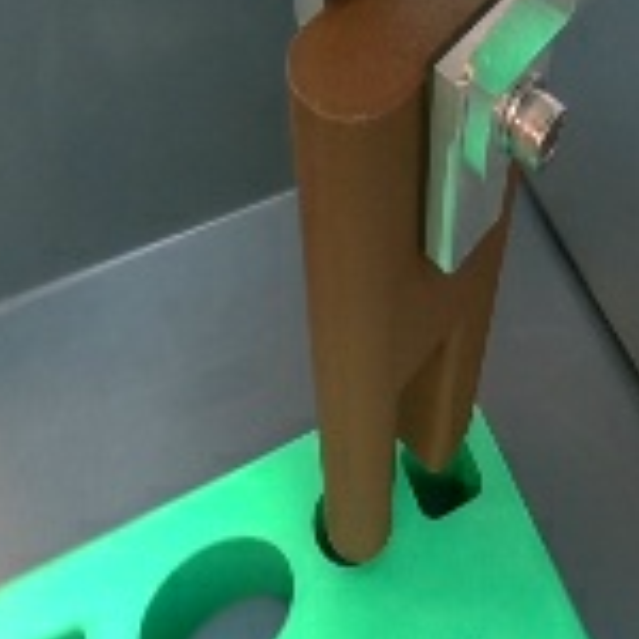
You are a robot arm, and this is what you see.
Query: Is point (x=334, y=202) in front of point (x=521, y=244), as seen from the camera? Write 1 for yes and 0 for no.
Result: 1
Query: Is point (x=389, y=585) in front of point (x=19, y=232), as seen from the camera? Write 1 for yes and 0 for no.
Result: 1
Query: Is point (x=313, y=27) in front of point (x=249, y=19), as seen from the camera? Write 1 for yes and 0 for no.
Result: 1
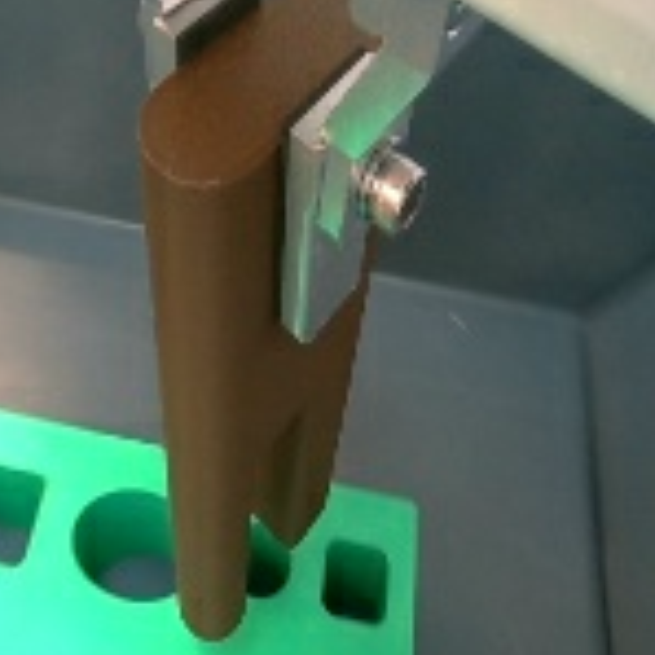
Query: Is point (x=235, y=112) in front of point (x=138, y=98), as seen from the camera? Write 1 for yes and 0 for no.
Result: 1
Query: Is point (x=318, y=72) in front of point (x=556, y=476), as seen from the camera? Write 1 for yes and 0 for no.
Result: 1
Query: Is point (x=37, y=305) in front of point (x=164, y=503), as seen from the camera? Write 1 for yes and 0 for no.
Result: 0
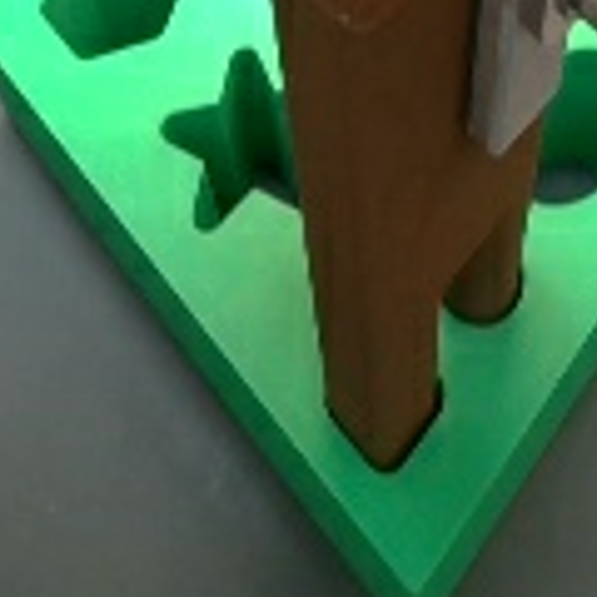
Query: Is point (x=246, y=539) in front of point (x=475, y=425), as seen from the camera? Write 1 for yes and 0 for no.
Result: 0
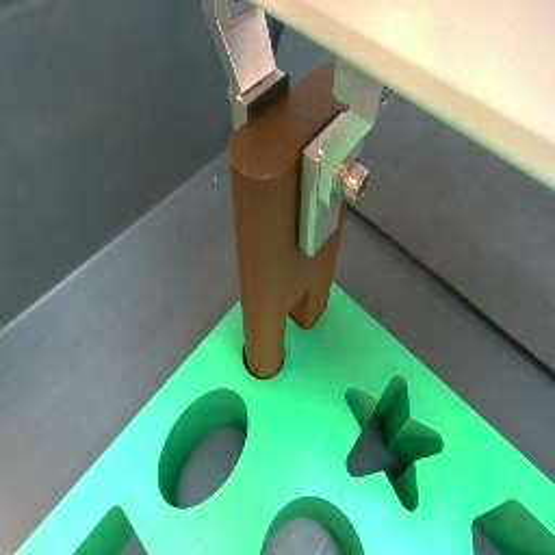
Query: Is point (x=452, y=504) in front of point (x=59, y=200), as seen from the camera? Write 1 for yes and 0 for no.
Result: 1
